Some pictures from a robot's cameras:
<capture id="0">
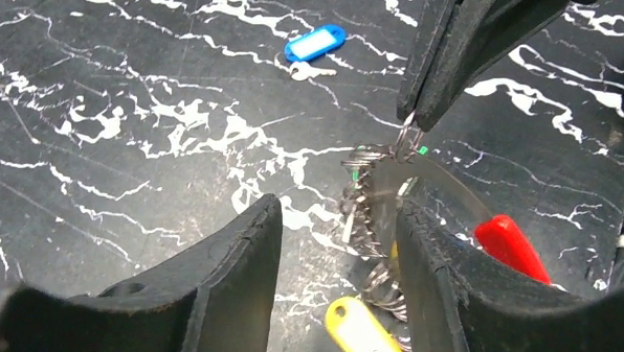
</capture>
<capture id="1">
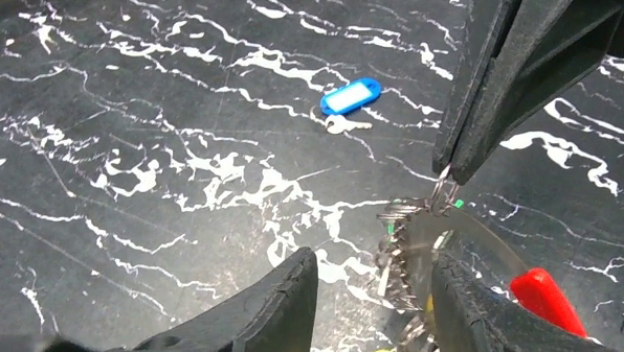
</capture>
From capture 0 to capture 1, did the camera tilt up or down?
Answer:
Up.
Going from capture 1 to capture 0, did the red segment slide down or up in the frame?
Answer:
Up.
